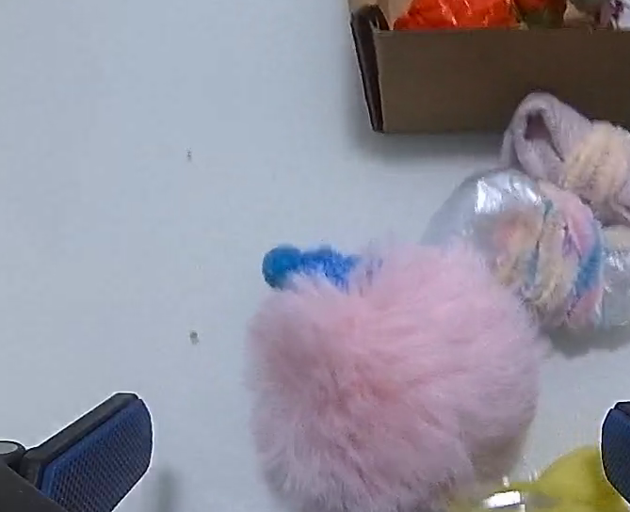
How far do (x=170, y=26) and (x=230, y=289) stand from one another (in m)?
0.126

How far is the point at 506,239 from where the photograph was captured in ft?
0.521

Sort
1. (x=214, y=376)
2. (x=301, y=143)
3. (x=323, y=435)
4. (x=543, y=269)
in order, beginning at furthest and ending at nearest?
(x=301, y=143) → (x=214, y=376) → (x=543, y=269) → (x=323, y=435)

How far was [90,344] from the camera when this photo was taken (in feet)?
0.638

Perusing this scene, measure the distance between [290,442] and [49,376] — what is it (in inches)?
3.52

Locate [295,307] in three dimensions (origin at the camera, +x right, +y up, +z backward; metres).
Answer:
(-0.004, -0.010, -0.137)

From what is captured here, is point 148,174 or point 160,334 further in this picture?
point 148,174

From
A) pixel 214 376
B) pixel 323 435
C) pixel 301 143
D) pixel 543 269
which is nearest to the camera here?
pixel 323 435

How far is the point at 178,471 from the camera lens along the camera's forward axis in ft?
0.563

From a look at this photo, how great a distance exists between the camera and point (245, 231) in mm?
208

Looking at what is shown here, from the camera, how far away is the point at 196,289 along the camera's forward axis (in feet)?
0.654

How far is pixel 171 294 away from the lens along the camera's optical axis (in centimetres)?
20.0

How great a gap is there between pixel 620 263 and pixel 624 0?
87 mm

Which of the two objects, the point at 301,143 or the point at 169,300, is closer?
the point at 169,300

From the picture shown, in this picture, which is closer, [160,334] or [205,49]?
[160,334]

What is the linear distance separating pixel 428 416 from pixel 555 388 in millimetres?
61

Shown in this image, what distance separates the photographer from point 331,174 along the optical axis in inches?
8.46

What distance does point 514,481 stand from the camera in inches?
6.21

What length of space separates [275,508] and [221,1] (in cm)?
19.8

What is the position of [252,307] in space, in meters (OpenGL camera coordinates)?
(-0.017, -0.014, -0.194)

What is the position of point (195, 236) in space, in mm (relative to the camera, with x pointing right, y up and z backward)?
(-36, 6, -209)

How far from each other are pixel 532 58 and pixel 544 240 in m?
0.057

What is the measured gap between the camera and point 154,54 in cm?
25.9
